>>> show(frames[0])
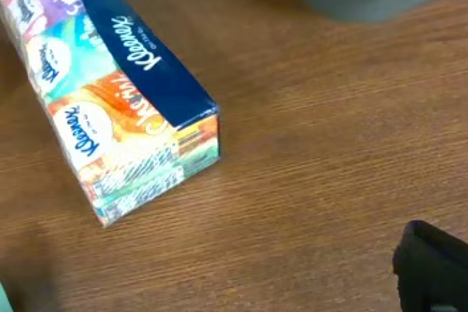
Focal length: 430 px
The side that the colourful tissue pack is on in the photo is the left.
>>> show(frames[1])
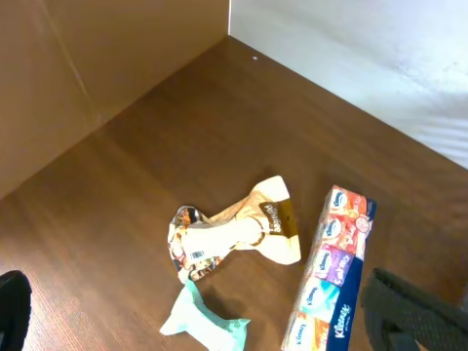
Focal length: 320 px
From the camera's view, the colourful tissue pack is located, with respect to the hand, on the right.
